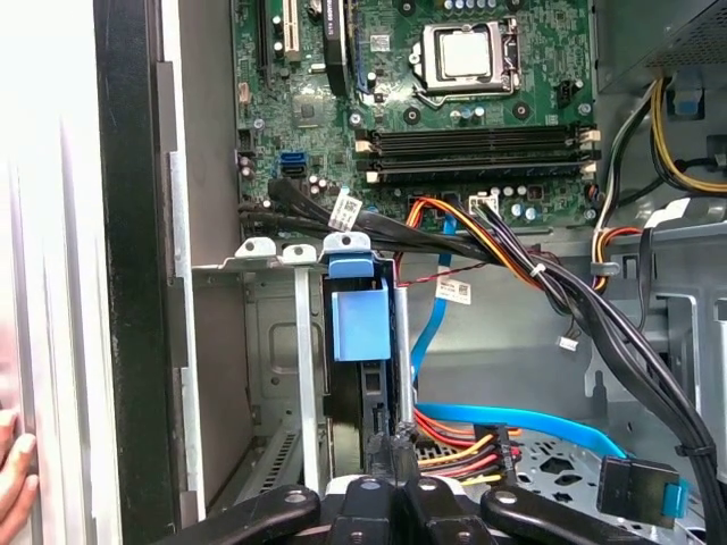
Estimate how far from the lens the disk near 361,341 is. Tell me briefly.
Roughly 6.7 in from the viewpoint.
Estimate how far from the lens the surface at 577,246 is. Tell me briefly.
Roughly 12.3 in from the viewpoint.
Estimate how far from the lens the metal drive cage near 274,341 is. Tell me briefly.
Roughly 12.7 in from the viewpoint.
Estimate how far from the lens the surface at 272,383 is. Tell me briefly.
Roughly 12.7 in from the viewpoint.
Estimate how far from the lens the surface at 34,249 is. Tell me briefly.
Roughly 13.0 in from the viewpoint.
Estimate how far from the lens the surface at 115,30 is. Tell me briefly.
Roughly 5.9 in from the viewpoint.
